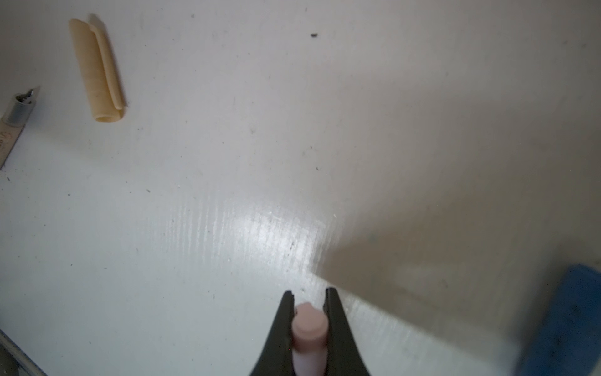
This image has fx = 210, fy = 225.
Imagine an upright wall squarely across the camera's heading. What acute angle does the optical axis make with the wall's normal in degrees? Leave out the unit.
67
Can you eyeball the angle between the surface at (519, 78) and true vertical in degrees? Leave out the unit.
90
